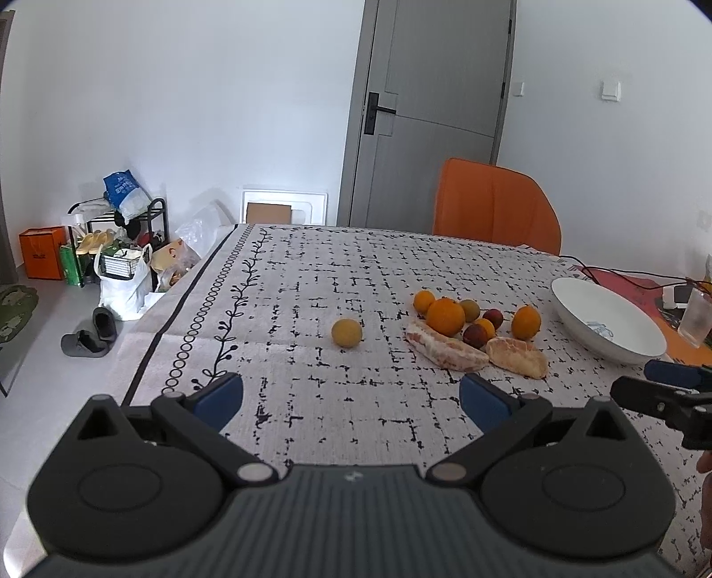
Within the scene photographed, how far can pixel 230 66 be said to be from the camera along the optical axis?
1341 millimetres

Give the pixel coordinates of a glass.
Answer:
[694, 318]

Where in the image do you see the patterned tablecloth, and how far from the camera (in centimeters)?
[312,276], 41.8 centimeters

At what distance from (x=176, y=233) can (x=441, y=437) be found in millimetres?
1746

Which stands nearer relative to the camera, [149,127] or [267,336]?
[267,336]

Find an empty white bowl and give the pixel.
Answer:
(574, 311)

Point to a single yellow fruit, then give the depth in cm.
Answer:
(346, 332), 29.7 cm

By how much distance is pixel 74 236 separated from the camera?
1454mm

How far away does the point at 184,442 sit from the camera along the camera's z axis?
6.8cm

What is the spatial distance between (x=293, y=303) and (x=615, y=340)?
0.442m

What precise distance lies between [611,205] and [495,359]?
1105 millimetres

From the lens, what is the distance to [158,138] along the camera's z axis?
4.809 feet

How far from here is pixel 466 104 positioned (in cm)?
156.6

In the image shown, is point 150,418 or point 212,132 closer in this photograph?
point 150,418

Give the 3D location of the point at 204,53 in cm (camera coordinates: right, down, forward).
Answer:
(-79.3, -129.7, 127.2)

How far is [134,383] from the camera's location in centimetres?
21.7

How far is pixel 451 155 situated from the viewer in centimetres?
171.4

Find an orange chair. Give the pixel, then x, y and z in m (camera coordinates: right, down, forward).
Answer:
[494, 205], at (0.431, -0.280, 0.917)

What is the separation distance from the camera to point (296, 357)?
281mm

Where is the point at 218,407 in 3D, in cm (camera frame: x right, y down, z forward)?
(-4.9, 4.0, 10.9)

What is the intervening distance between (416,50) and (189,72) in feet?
4.037

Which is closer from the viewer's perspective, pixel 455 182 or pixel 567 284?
pixel 567 284
